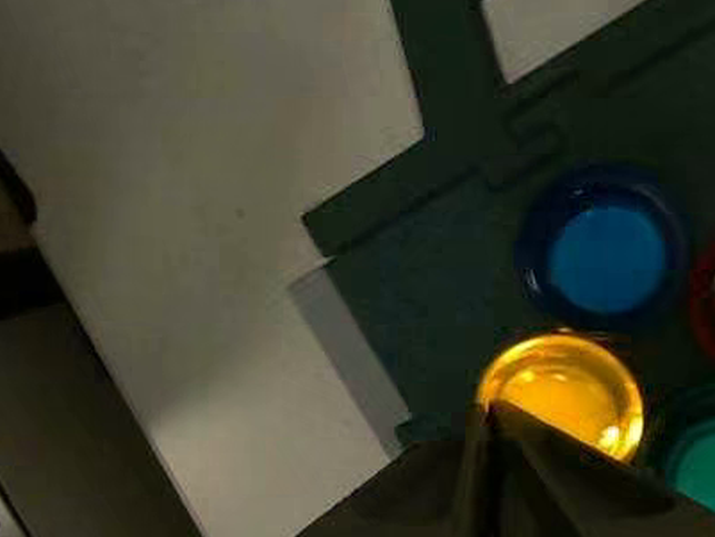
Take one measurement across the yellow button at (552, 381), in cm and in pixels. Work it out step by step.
True size ~ 3.1 cm
Endpoints: (492, 360), (644, 415)
Size in pixels = sqrt((644 - 492)**2 + (415 - 360)**2) = 162 px
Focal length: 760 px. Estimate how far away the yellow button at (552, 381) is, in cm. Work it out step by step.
Depth = focal length * true size / size in pixels = 760 * 3.1 / 162 = 14.5 cm
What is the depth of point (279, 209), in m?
0.24
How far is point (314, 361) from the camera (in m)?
0.25
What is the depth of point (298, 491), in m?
0.26
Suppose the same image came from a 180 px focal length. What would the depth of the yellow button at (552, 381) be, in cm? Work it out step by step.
Depth = focal length * true size / size in pixels = 180 * 3.1 / 162 = 3.4 cm
